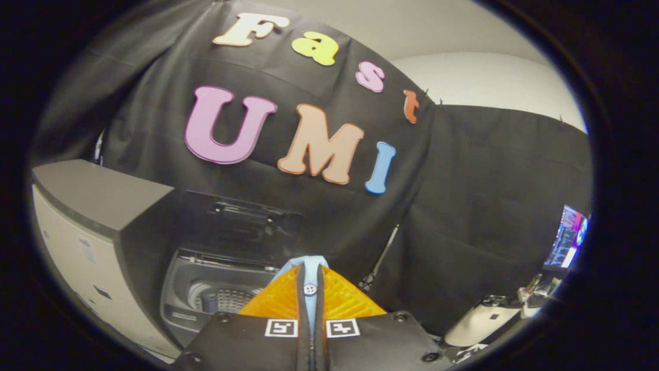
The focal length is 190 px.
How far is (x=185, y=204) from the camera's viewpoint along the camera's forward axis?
0.403 metres

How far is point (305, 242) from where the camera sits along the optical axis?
2.599 ft

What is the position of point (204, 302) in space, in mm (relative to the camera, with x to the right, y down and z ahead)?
(-347, 381, 358)

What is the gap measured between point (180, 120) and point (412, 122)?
3.737 feet

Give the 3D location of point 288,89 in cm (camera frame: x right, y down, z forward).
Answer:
(-14.9, -41.5, 63.0)

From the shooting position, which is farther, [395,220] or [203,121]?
[395,220]

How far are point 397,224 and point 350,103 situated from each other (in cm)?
81.3

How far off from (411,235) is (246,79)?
1225 millimetres

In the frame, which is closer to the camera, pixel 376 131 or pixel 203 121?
pixel 203 121

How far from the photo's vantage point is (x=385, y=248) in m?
1.084

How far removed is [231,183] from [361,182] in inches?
21.96

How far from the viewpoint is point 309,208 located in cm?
77.2

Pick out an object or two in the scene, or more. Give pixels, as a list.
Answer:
- light blue garment (308, 277)

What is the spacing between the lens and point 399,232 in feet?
3.676

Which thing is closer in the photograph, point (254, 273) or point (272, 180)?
point (254, 273)

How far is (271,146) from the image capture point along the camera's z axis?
649 millimetres

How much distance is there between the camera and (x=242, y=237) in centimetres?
49.6

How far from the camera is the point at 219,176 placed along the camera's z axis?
58.6 centimetres
